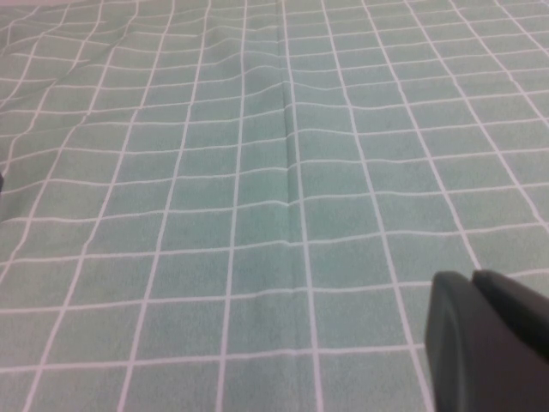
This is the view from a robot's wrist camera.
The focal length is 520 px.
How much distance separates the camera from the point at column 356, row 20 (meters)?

0.561

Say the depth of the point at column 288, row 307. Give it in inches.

11.0

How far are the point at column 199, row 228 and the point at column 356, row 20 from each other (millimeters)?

341

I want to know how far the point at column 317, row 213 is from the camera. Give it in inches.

13.1

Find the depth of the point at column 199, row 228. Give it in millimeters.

340

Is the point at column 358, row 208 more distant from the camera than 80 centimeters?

Nope.

